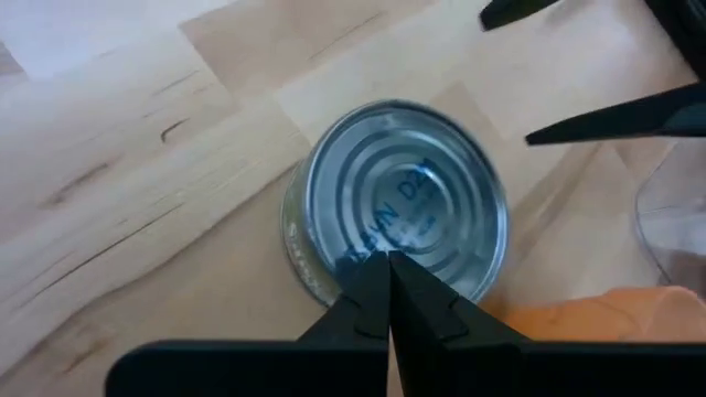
What's nearer the camera in this picture, the surface at (532, 232) or the surface at (339, 248)?
Answer:
The surface at (339, 248).
More than 20 cm between the camera and the surface at (669, 320)? Yes or no?
Answer:
No.
How distant is the surface at (104, 97) from the surface at (522, 55), in cm?
Answer:
Approx. 22.1 cm.
How far does the camera sit from the surface at (522, 55), in cm?
Answer:
Approx. 21.9 cm.
I want to know how far the surface at (94, 27) is from the camera. Measure in cm.
Answer:
Approx. 13.1 cm.
How far away from the viewer does the surface at (104, 97) sit, in cm?
Answer:
Approx. 12.7 cm.
